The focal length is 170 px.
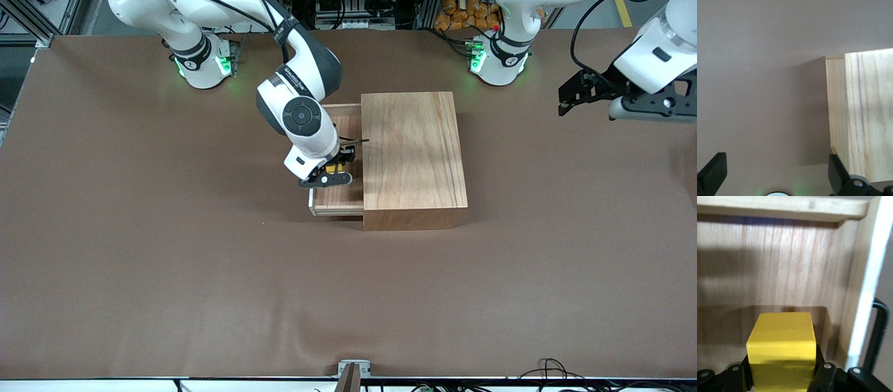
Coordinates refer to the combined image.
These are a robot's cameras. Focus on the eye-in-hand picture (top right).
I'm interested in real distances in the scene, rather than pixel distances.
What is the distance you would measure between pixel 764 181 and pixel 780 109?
307mm

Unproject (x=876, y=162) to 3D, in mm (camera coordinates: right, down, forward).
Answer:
(215, 169, 459)

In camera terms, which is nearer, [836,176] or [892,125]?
[836,176]

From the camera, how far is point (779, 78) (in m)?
0.613

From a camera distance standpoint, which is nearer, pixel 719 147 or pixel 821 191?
pixel 719 147

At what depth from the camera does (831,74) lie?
554 millimetres

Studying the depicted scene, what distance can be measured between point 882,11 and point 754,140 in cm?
64.0

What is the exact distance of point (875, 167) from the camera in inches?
18.19

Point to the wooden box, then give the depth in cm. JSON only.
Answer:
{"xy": [885, 115], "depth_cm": 43.3}

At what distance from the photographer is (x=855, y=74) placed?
0.408m

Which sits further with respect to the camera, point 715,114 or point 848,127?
point 715,114

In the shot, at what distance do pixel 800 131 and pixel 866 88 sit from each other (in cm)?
31.8

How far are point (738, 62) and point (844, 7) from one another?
402 mm

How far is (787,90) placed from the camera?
62.3 cm

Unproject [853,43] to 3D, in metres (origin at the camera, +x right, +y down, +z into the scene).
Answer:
(0.200, -0.187, 0.602)

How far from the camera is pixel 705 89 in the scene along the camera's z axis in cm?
60.9

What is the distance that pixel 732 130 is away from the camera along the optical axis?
642 mm

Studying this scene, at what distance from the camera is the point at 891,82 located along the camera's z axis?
417mm
